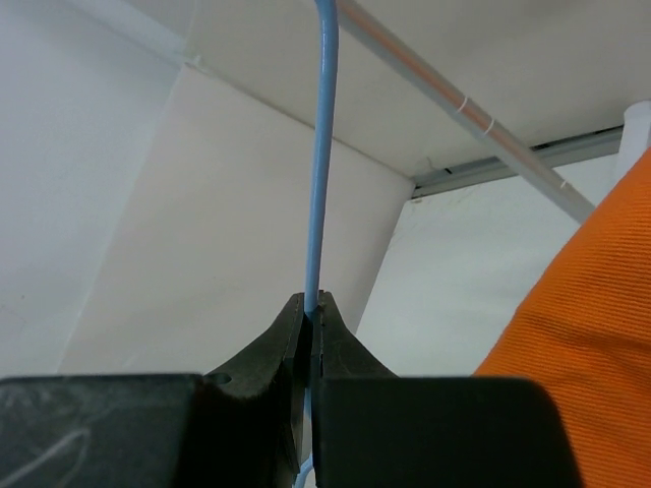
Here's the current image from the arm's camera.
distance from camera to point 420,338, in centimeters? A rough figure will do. Approx. 70 cm
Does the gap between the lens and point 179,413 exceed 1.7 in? No
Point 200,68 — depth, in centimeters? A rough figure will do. Approx. 78 cm
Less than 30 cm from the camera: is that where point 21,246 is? No
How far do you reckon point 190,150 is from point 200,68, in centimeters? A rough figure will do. Approx. 16 cm
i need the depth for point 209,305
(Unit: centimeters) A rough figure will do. Approx. 83 cm
